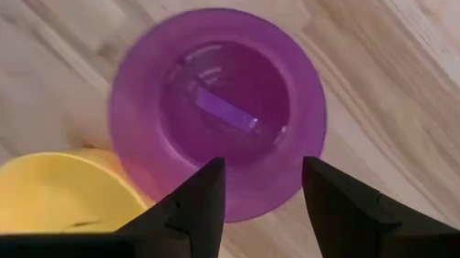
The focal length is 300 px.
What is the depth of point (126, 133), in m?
0.211
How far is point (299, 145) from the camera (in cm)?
20.8
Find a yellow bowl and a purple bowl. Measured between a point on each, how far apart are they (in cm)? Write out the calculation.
Yellow bowl: pixel (43, 194), depth ≈ 21.4 cm
Purple bowl: pixel (216, 108), depth ≈ 20.6 cm
Offset in the image plane ≈ 14.3 cm
Depth offset = 21.4 − 20.6 = 0.8 cm
Total distance = √(offset in the image plane² + depth offset²) = √(14.3² + 0.8²) = 14.3 cm
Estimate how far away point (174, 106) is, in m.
0.207
